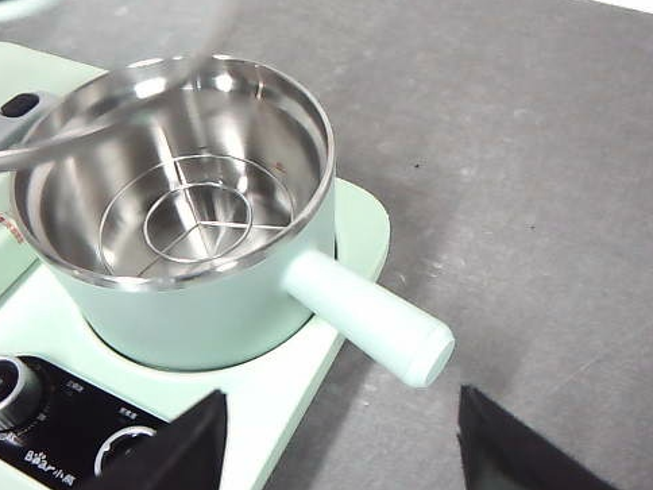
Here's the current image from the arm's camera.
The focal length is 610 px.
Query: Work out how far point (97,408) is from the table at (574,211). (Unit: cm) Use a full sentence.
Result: The vector from point (97,408) to the table at (574,211) has a length of 35.4 cm.
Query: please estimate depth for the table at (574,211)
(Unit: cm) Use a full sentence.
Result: As far as I can tell, the table at (574,211) is 45.8 cm from the camera.
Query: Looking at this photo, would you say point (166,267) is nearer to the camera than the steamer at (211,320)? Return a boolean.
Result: False
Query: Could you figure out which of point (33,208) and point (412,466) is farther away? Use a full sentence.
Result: Given point (33,208) and point (412,466), the farther one from the lens is point (412,466).
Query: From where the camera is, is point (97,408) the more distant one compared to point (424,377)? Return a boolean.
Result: True
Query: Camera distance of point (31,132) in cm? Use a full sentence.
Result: Measured from the camera, point (31,132) is 31.4 cm away.
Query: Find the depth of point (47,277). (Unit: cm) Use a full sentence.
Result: The distance from the camera to point (47,277) is 36.6 cm.
